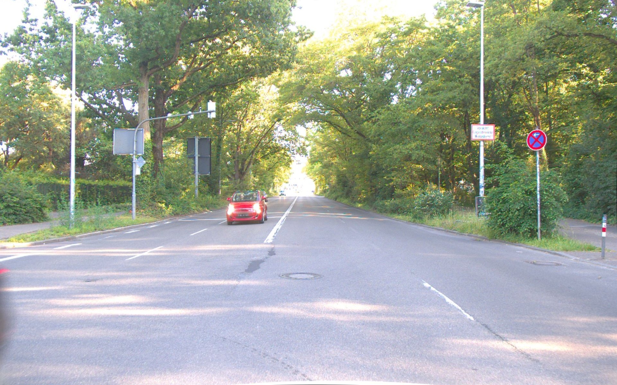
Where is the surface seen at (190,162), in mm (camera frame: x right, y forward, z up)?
(-9105, 38295, 1894)

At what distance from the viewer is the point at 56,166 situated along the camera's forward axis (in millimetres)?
52545

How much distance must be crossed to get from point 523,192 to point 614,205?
8.26 m

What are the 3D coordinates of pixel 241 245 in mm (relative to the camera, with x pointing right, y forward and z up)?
(-2016, 14463, -1491)

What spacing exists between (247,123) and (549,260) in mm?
56929

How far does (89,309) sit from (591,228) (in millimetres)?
18579

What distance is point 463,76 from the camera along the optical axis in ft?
111

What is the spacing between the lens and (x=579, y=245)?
13992 millimetres

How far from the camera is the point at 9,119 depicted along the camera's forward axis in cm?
4168

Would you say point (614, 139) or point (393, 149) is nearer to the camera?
point (614, 139)

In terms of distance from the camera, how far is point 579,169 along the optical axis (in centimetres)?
2727

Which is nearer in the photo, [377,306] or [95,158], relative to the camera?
[377,306]

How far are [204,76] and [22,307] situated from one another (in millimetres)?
33482

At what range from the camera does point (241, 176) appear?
7041 centimetres

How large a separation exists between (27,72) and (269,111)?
44511 millimetres

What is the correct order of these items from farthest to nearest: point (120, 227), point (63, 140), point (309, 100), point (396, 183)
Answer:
1. point (63, 140)
2. point (309, 100)
3. point (396, 183)
4. point (120, 227)

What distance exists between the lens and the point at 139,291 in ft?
25.8

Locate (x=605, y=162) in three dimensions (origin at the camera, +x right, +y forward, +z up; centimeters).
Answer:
(1217, 2159, 107)

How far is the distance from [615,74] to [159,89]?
27032mm

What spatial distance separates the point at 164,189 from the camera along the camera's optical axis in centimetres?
3165

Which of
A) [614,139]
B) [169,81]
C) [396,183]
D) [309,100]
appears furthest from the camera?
[309,100]

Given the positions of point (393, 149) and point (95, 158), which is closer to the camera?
point (393, 149)

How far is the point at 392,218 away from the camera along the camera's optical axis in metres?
30.5
